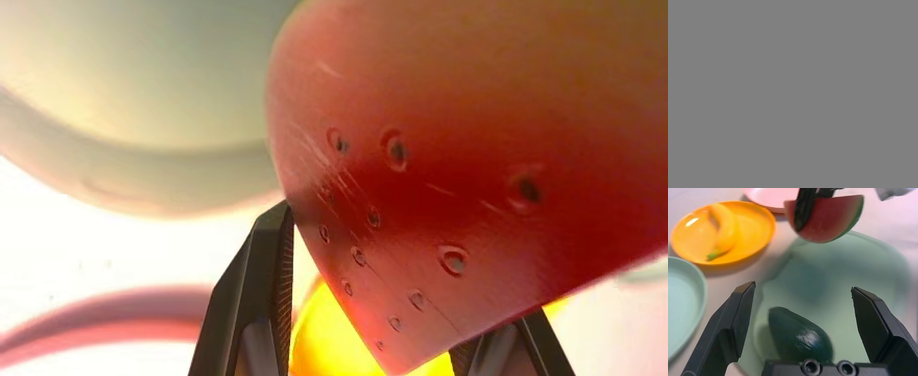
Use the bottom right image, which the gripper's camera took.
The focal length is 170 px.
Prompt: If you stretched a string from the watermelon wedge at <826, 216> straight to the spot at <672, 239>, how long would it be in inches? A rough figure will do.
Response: 12 inches

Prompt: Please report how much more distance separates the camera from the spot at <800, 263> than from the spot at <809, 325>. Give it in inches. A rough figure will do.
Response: 5 inches

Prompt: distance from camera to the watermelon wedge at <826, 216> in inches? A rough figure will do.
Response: 9 inches

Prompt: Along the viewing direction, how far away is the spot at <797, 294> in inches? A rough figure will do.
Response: 11 inches

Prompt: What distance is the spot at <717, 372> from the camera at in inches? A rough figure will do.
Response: 3 inches

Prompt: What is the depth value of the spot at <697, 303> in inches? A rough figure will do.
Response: 10 inches

